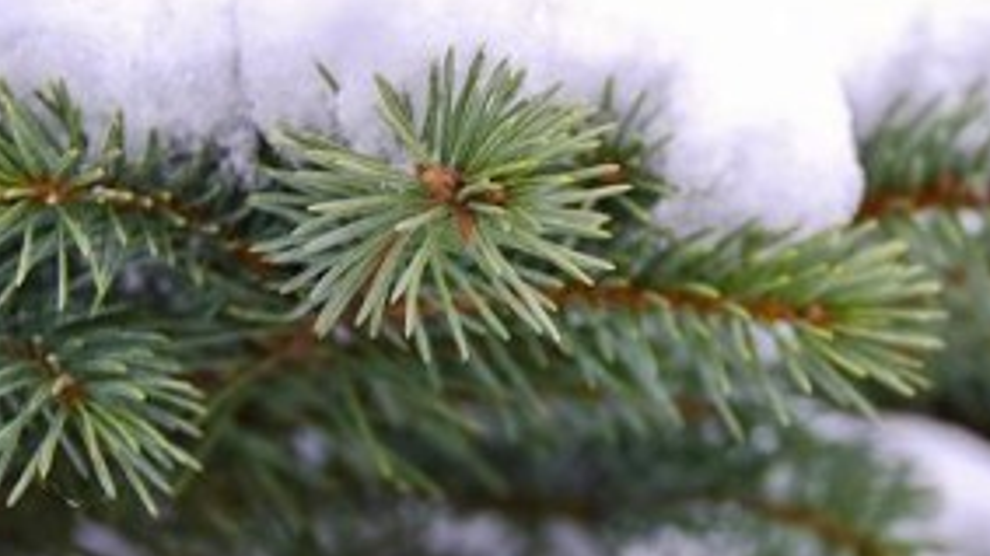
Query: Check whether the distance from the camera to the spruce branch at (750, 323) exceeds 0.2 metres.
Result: yes
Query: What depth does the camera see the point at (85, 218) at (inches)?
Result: 15.0 inches
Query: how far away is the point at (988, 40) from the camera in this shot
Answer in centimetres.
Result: 44.3 centimetres
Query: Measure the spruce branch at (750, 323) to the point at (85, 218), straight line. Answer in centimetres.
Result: 8.9 centimetres
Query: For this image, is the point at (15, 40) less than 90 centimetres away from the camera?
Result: yes
